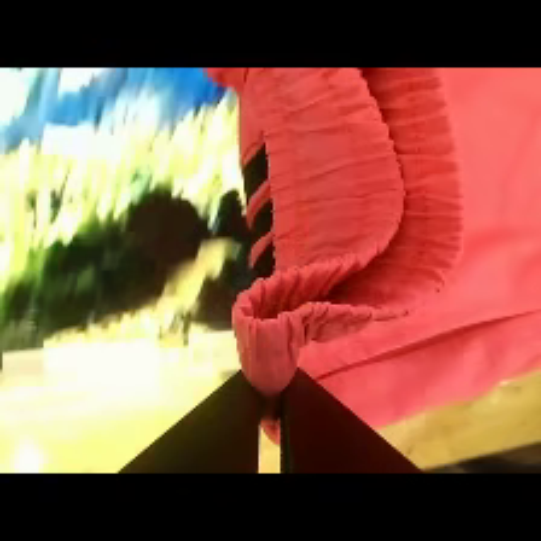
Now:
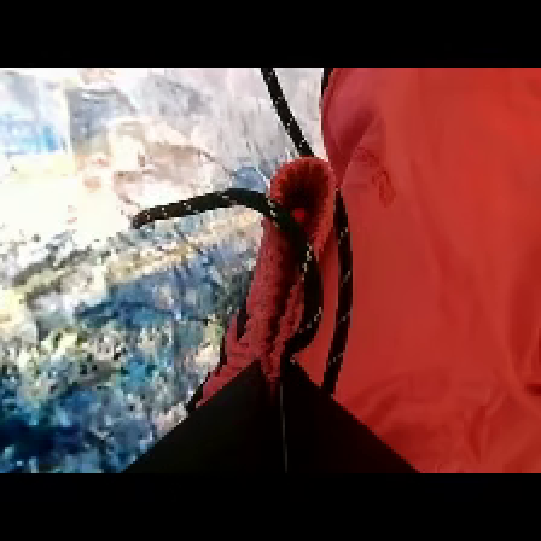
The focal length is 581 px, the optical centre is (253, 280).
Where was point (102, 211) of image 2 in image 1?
out of view
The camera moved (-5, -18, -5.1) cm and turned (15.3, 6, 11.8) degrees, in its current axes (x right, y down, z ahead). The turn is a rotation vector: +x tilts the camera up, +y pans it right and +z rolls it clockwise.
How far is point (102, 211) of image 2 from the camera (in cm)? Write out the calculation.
Match in image 1: out of view, so can't triangulate
Depth: about 26.4 cm
